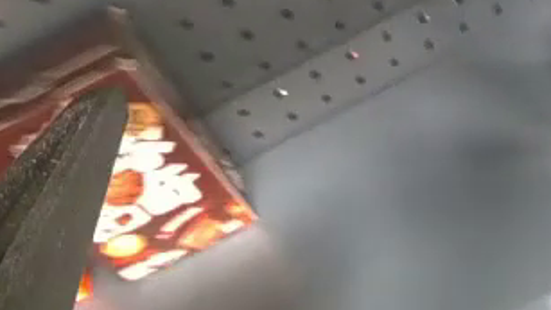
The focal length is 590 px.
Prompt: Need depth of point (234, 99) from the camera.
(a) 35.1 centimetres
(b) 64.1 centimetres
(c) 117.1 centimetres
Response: (a)

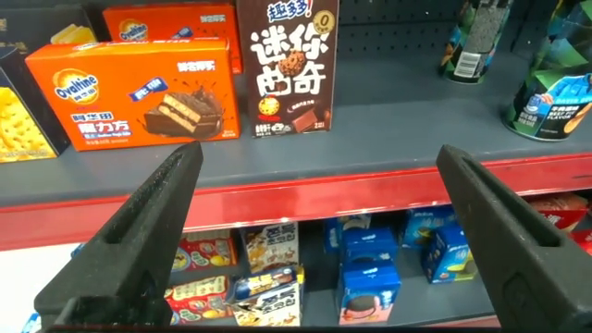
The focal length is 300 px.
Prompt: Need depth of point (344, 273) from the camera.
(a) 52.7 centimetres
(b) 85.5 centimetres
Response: (a)

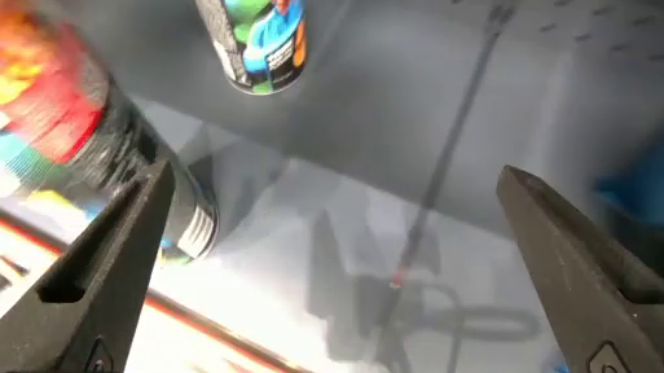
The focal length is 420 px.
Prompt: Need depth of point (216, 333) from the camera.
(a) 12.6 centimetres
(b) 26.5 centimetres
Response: (b)

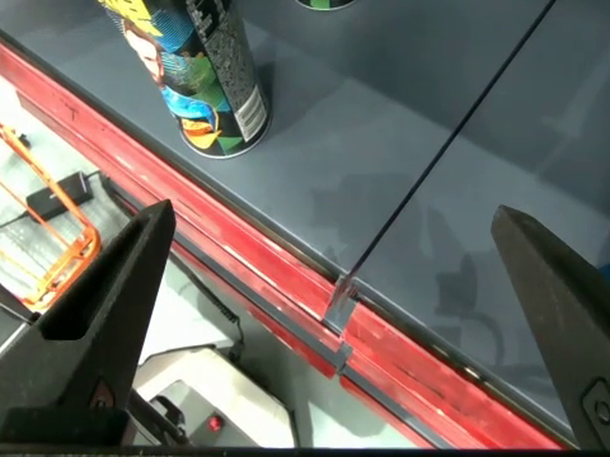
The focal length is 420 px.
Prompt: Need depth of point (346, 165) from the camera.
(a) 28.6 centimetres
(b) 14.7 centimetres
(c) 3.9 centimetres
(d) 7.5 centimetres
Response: (a)

